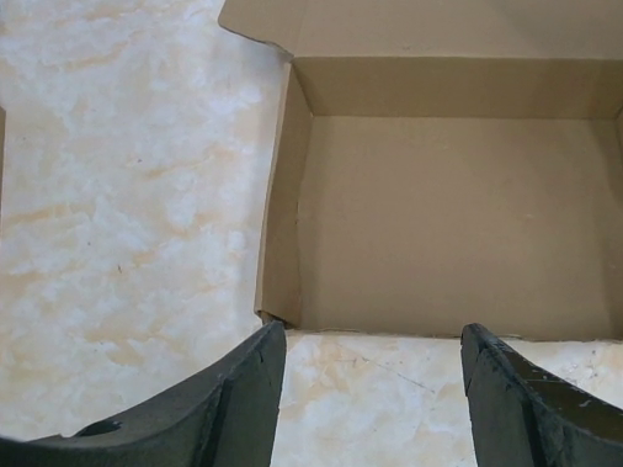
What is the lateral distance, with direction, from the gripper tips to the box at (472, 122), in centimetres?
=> Roughly 7 centimetres right for the box at (472, 122).
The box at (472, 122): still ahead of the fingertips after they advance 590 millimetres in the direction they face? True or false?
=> False.
